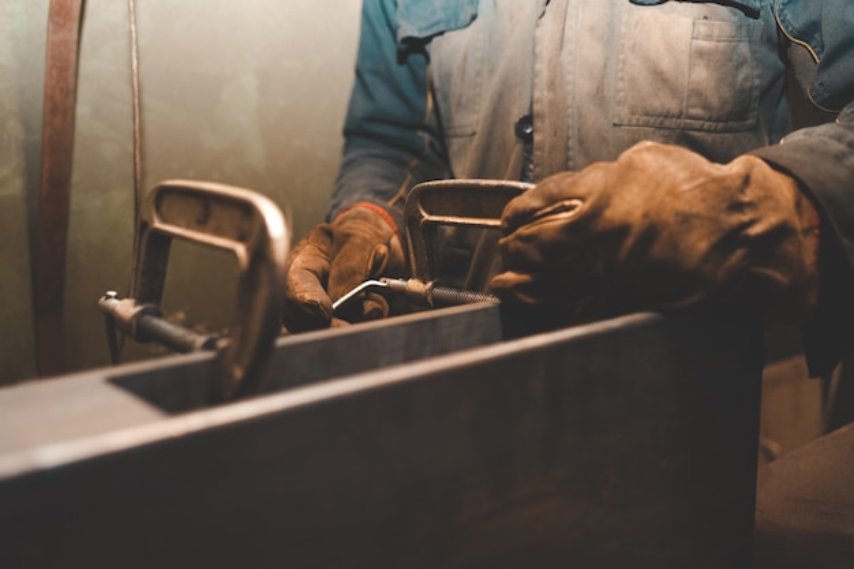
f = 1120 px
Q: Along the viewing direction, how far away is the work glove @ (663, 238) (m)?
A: It's roughly 0.588 m from the lens.
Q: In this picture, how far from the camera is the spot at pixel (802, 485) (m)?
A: The depth is 0.766 m.
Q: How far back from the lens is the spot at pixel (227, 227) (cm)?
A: The depth is 49.7 cm.
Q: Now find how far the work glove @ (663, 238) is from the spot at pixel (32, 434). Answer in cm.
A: The distance is about 33.1 cm.
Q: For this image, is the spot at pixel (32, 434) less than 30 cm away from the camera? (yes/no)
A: No.
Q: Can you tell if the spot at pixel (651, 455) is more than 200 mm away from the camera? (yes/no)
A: Yes.
